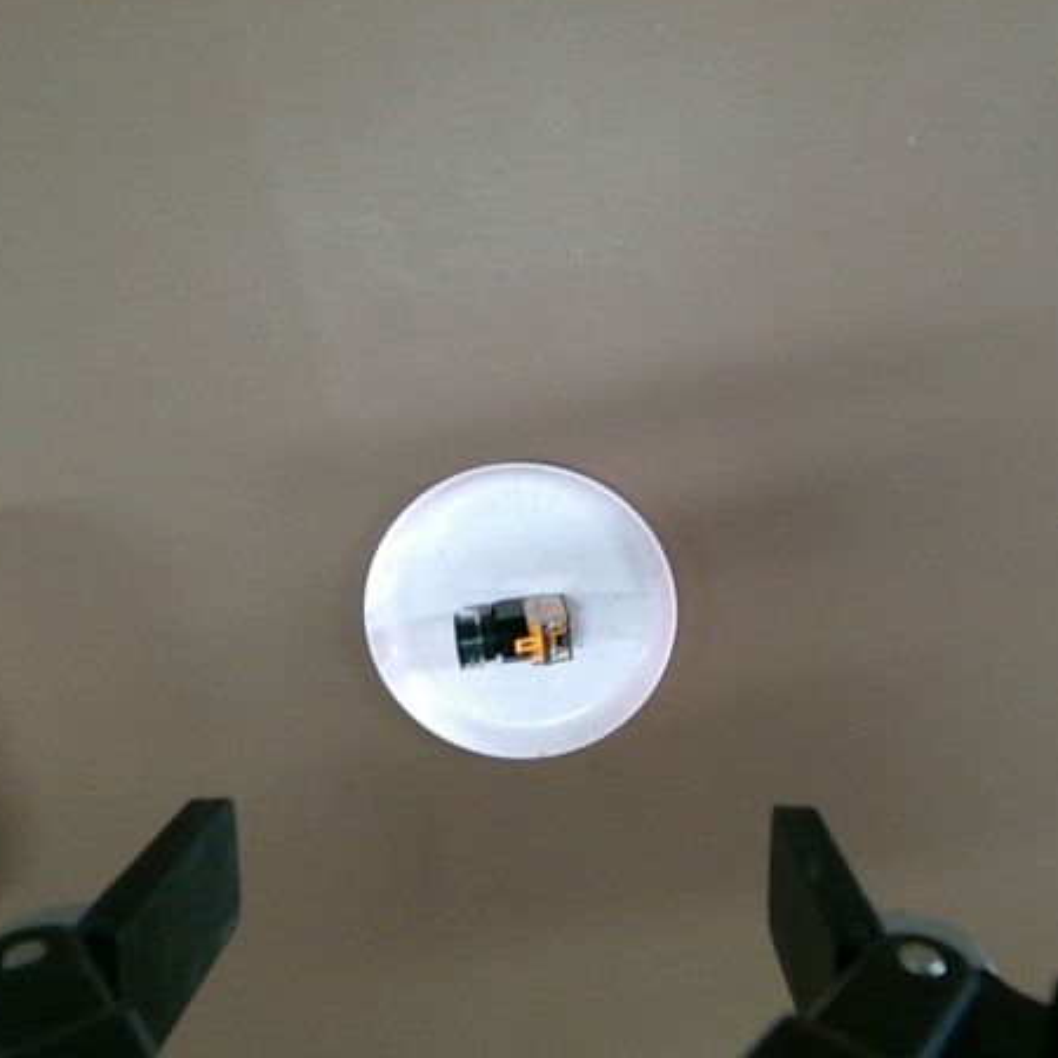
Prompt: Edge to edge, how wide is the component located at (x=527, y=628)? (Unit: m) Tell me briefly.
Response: The component located at (x=527, y=628) measures 0.04 m across.

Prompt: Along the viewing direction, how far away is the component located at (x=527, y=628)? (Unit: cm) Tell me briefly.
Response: The component located at (x=527, y=628) is at a depth of 52 cm.

